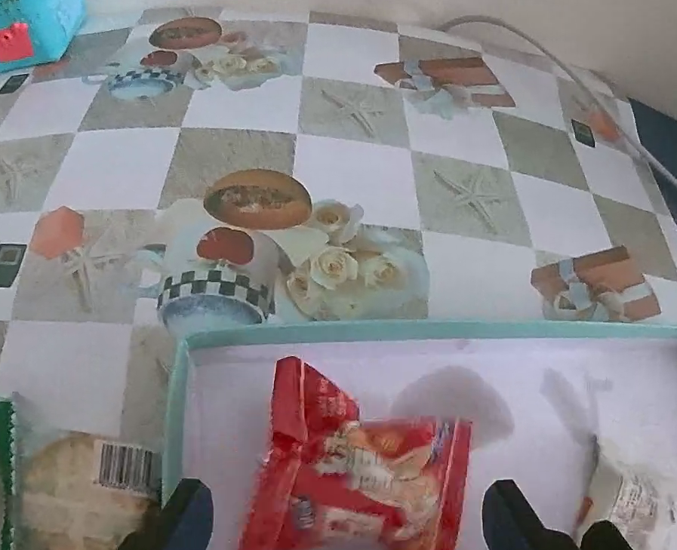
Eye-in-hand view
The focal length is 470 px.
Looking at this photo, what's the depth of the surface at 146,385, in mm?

177 mm.

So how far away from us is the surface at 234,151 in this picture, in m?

0.247 m.

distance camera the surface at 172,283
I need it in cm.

20.2 cm.

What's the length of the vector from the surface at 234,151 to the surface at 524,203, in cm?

17.1 cm.

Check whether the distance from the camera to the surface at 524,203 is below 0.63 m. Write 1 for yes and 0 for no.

1

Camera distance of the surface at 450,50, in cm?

32.8 cm.

